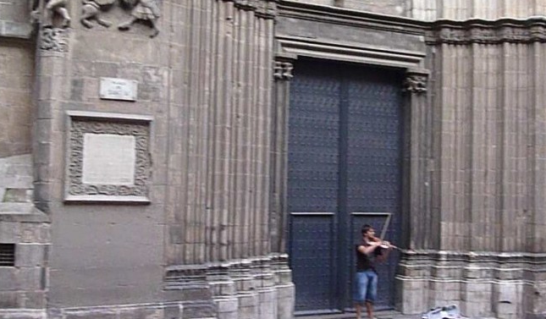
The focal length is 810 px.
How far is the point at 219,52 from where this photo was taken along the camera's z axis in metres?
9.94

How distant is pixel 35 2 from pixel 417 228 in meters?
6.45

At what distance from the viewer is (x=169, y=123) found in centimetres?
928

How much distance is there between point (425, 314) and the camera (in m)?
11.8

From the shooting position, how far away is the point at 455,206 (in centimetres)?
1212

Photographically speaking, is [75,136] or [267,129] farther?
[267,129]

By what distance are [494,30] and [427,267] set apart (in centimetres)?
373

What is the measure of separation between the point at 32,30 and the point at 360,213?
5.43m

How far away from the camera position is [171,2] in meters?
9.32

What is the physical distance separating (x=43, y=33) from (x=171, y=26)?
1.42m

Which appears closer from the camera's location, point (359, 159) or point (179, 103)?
point (179, 103)

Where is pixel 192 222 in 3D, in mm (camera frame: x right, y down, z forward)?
(-941, 733, 9544)

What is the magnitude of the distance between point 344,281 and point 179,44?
455 centimetres

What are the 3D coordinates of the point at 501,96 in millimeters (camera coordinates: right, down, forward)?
(3444, -943, 12009)

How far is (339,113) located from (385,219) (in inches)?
70.5

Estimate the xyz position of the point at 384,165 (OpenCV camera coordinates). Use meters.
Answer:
(1.73, 0.09, 12.42)

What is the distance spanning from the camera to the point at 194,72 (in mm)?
9597

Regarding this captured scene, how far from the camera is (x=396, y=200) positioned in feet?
40.9

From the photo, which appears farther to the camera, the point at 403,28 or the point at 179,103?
the point at 403,28

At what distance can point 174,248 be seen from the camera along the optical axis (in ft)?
30.6

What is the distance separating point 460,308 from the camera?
1190cm
